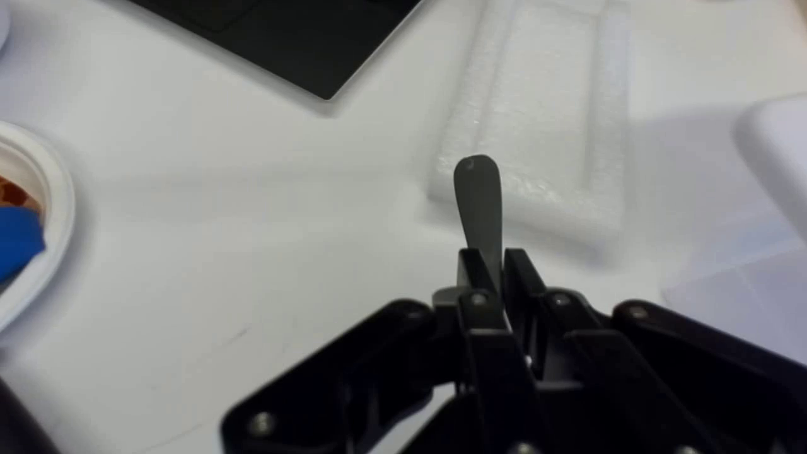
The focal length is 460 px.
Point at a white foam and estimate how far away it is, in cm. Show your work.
Location: (548, 113)
Edges: (463, 79), (626, 131)
Apparent size = √((626 - 463)² + (131 - 79)²) = 171 px
Physical size ≈ 11.6 cm
Distance = focal length · physical size / apparent size = 460 · 11.6 / 171 = 31.2 cm
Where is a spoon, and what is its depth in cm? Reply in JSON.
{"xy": [479, 195], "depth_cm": 19.0}
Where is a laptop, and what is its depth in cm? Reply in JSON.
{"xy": [315, 56], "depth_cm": 33.2}
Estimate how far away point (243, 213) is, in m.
0.27
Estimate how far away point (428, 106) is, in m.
0.34
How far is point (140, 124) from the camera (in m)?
0.29
